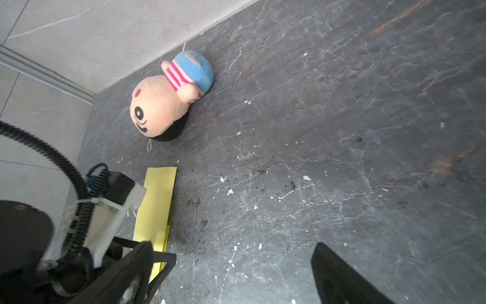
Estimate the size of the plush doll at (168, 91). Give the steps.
True size ≈ 16.1 cm
Edges: (142, 133), (195, 52)
Size in the image = √((195 - 142)² + (133 - 52)²) = 97 px
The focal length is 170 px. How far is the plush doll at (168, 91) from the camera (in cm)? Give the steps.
Depth = focal length · true size / size in the image = 170 · 16.1 / 97 = 28.2 cm
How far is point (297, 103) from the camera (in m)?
0.247
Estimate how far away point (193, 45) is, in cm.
41.2
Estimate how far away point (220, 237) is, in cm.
25.1
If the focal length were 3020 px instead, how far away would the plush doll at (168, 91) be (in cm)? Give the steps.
Depth = focal length · true size / size in the image = 3020 · 16.1 / 97 = 501.3 cm
